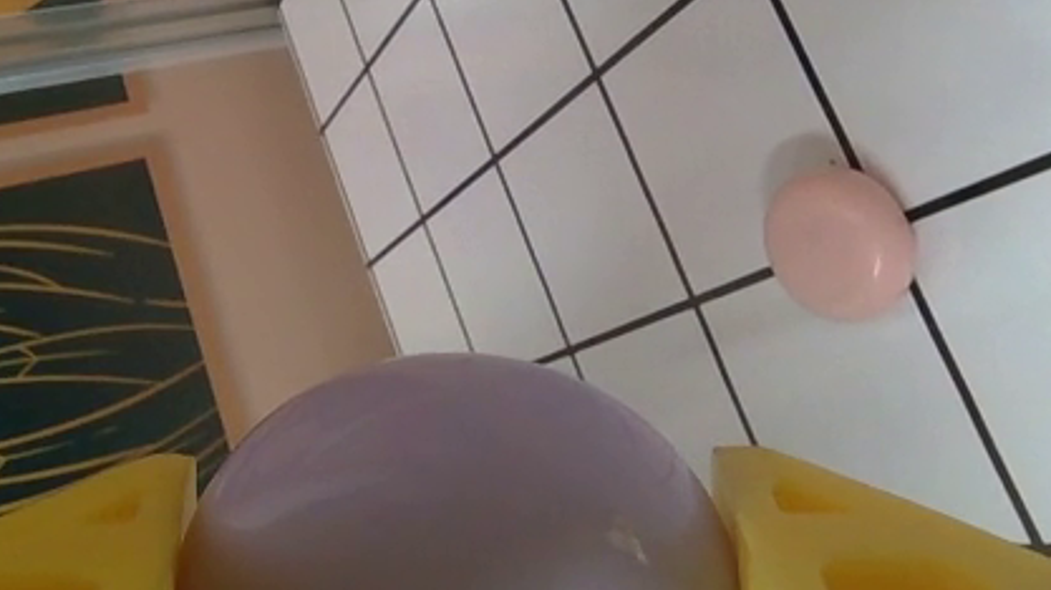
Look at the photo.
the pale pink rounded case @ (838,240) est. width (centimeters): 4.4
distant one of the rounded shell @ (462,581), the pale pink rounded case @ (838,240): pale pink rounded case
